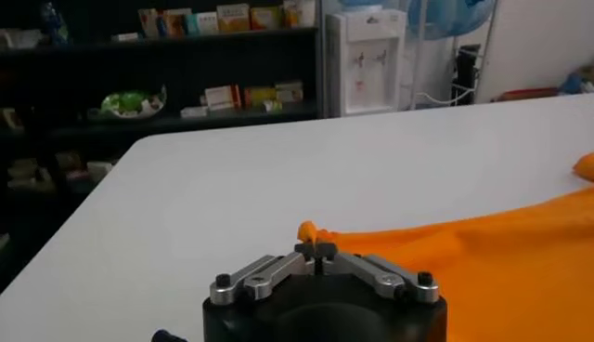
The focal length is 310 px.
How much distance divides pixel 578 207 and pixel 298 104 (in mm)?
1448

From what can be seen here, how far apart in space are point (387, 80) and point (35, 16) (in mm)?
1758

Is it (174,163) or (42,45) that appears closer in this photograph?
(174,163)

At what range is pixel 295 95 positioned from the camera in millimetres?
1680

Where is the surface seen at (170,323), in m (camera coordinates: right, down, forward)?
(-0.090, 0.104, 0.209)

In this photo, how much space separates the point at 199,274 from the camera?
0.804 feet

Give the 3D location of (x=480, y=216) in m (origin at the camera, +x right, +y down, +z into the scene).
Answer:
(0.165, 0.039, 0.277)

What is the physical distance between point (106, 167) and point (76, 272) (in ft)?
5.55

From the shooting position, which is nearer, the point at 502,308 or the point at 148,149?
the point at 502,308

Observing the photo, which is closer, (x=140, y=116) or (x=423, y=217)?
(x=423, y=217)

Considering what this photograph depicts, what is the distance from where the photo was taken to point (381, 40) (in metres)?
1.35

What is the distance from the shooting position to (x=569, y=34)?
1.81 meters

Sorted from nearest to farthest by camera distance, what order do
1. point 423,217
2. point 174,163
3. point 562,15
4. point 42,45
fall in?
point 423,217, point 174,163, point 42,45, point 562,15

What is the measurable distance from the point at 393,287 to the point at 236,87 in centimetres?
163.7

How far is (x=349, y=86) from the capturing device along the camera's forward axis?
4.747 ft

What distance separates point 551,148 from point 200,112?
1.50 meters

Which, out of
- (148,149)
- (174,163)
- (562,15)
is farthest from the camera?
(562,15)

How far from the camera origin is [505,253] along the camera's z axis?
0.24 meters

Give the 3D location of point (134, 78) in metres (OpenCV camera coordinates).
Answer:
(-0.909, -0.521, 1.659)

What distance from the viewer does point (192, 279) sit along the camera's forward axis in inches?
9.51

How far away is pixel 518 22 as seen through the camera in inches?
68.68

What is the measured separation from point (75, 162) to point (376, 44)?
1829mm

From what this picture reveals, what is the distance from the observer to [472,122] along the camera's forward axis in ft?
1.50
